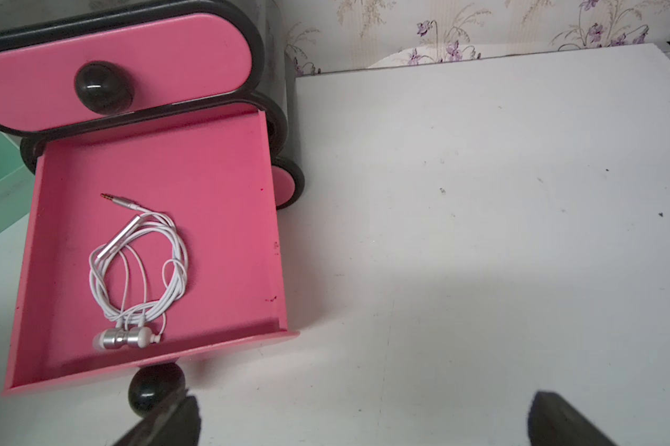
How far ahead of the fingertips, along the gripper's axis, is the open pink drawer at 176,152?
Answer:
About 21.4 centimeters.
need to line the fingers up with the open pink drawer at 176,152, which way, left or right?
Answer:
Left.
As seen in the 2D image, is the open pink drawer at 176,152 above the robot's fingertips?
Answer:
Yes.
